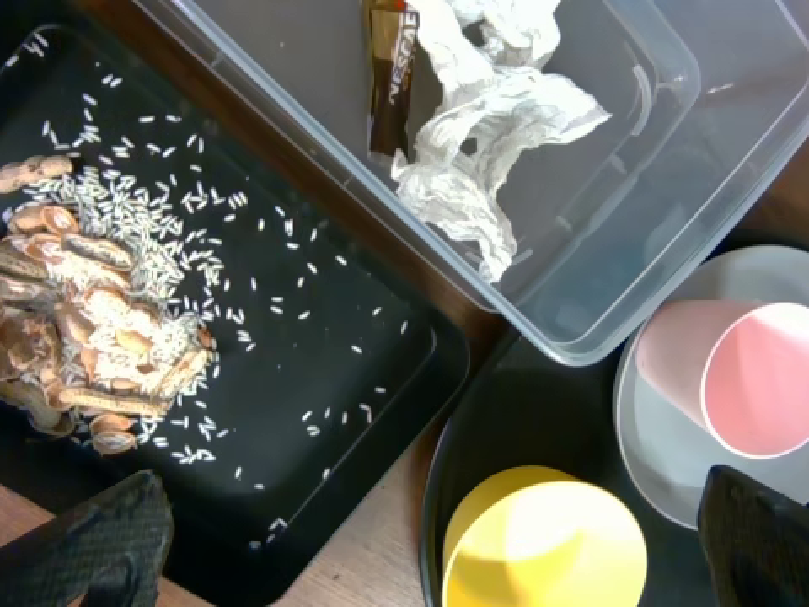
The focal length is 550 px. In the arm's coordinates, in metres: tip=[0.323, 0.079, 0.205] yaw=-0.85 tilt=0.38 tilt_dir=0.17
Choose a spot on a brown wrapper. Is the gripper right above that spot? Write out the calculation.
Brown wrapper: pixel (388, 48)
Where the gripper would land: (359, 315)
Error right in the picture ≈ 0.012 m
Error up in the picture ≈ 0.130 m
Picture right, in the arm's axes = (cos(yaw), sin(yaw)) = (cos(-0.85), sin(-0.85)) = (0.660, -0.751)
Picture up, in the arm's axes = (-sin(yaw), cos(yaw)) = (0.751, 0.660)
Move = error right × picture right + error up × picture up = 0.012 × (0.660, -0.751) + 0.130 × (0.751, 0.660) = (0.106, 0.077) m
Goal = tip + move = (0.323, 0.079) + (0.106, 0.077) = (0.429, 0.156) m
Length of the move = √(0.106² + 0.077²) = 0.131 m
Lined up (within 0.02 m)? 0.131 ≥ 0.02, so no
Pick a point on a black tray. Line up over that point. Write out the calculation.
Black tray: pixel (533, 415)
Where the gripper would land: (359, 315)
Error right in the picture ≈ 0.105 m
Error up in the picture ≈ -0.064 m
Picture right, in the arm's axes = (cos(yaw), sin(yaw)) = (cos(-0.85), sin(-0.85)) = (0.660, -0.751)
Picture up, in the arm's axes = (-sin(yaw), cos(yaw)) = (0.751, 0.660)
Move = error right × picture right + error up × picture up = 0.105 × (0.660, -0.751) + (-0.064) × (0.751, 0.660) = (0.021, -0.121) m
Goal = tip + move = (0.323, 0.079) + (0.021, -0.121) = (0.344, -0.042) m
Length of the move = √(0.021² + (-0.121)²) = 0.123 m
Lined up before the move (within 0.02 m)? 0.123 ≥ 0.02, so no
